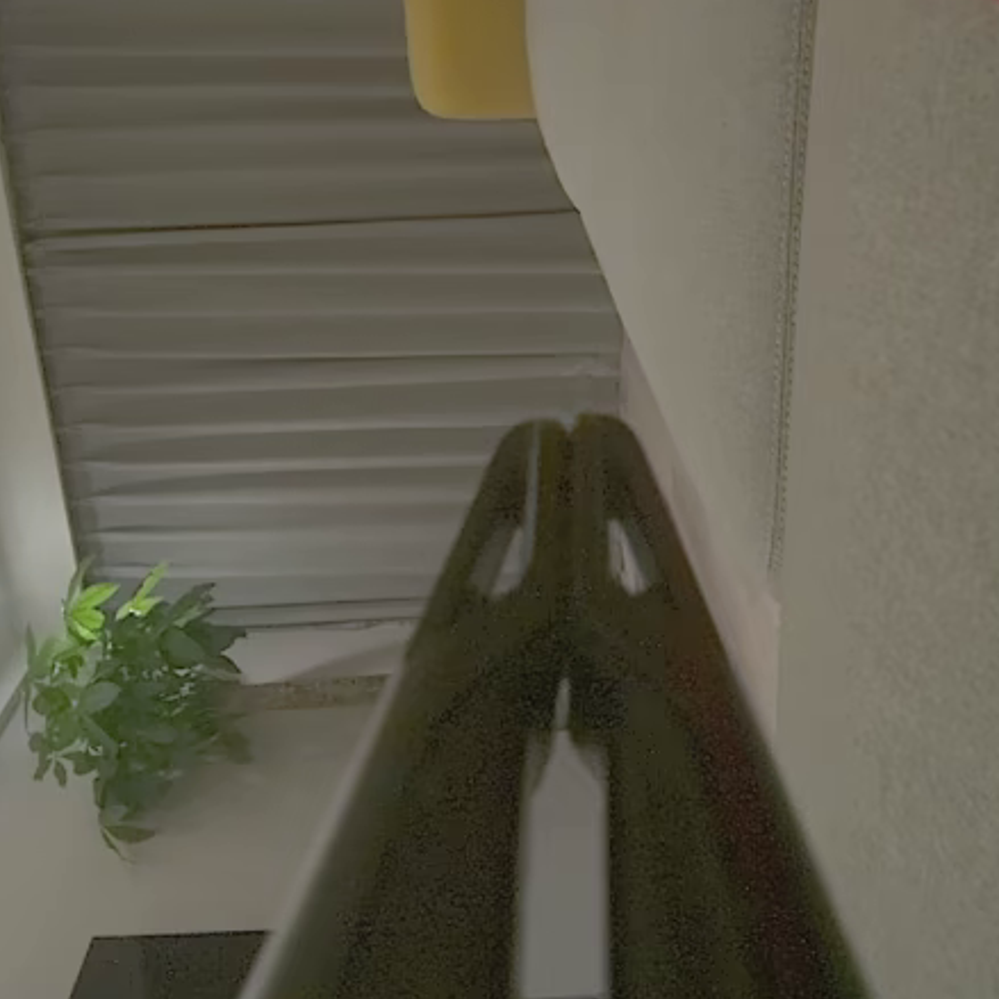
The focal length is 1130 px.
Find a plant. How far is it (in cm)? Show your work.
Location: (135, 674)
Edges: (33, 714), (224, 702)
Span in pixels = sqrt((224 - 33)^2 + (714 - 702)^2) = 191 px
Actual span: about 58.6 cm
Depth = focal length * actual span / span in pixels = 1130 * 58.6 / 191 = 346.7 cm
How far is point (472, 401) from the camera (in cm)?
410.5
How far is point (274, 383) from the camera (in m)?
4.03
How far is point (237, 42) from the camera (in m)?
3.64
